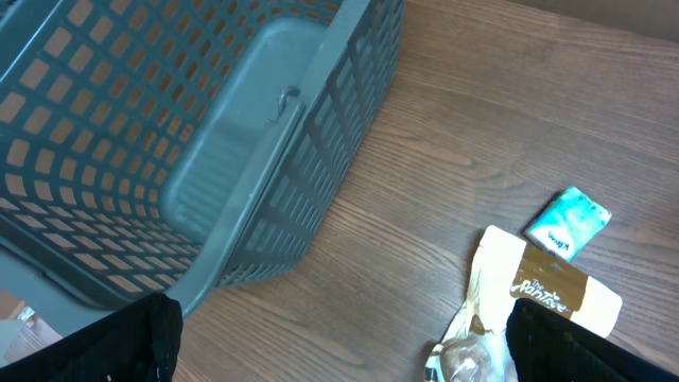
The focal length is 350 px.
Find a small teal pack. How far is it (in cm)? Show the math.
Location: (574, 218)
Edges: (545, 249), (591, 199)
Apparent span = sqrt((591 - 545)^2 + (249 - 199)^2) = 68 px
Real span ≈ 7.6 cm
Distance = focal length * real span / apparent span = 350 * 7.6 / 68 = 39.1 cm
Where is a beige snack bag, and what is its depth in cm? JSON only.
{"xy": [517, 272], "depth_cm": 35.8}
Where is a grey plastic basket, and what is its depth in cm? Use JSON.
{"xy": [189, 106], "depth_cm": 47.2}
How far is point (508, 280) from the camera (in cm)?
35.8
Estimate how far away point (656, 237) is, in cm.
38.4
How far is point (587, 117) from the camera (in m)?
0.43
